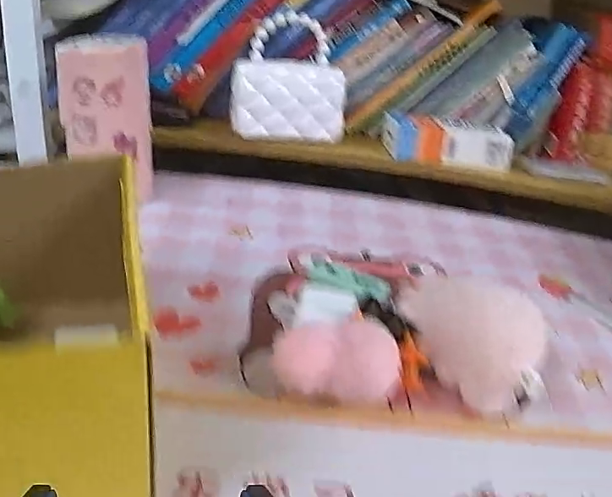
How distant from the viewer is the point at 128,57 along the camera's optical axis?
1.813ft

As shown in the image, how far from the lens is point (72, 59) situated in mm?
542

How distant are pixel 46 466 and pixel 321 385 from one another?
0.173m

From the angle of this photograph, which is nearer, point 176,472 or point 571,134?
point 176,472

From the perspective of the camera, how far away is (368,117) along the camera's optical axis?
747mm

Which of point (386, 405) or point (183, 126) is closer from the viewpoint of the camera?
point (386, 405)

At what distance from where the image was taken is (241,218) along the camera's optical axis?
61.6 cm

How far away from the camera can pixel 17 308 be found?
433mm

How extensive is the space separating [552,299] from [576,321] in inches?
1.37

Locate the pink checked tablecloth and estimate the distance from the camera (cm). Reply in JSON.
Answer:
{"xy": [405, 229], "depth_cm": 64.5}

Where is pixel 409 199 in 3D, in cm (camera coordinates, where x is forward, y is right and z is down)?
(74.1, 12.3, -5.9)

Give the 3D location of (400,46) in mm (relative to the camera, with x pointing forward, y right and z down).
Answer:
(722, 120, -238)

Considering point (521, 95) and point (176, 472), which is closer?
point (176, 472)

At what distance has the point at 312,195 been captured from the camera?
2.253ft

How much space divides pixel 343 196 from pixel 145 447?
0.477 meters

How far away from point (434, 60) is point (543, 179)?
7.36 inches

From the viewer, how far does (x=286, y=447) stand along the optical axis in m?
0.355

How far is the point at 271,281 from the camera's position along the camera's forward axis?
0.517 metres
